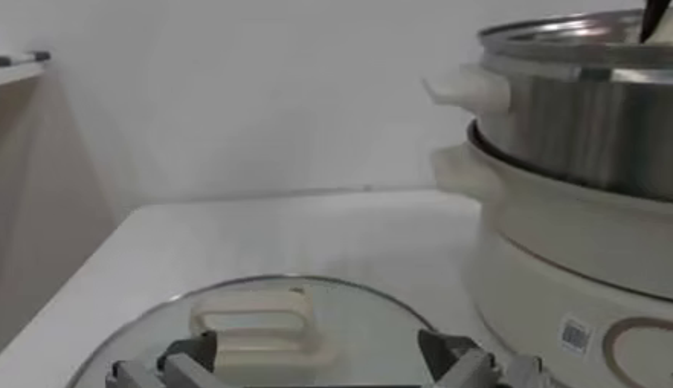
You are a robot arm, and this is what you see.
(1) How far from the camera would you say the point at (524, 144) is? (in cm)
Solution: That's 32cm.
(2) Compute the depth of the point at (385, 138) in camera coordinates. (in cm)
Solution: I'd estimate 68cm.
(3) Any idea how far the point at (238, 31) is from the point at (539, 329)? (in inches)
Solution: 19in or so.
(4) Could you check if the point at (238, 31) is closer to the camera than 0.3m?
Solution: Nope.
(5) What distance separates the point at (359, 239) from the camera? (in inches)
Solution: Depth: 22in.
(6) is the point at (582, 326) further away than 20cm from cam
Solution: Yep.
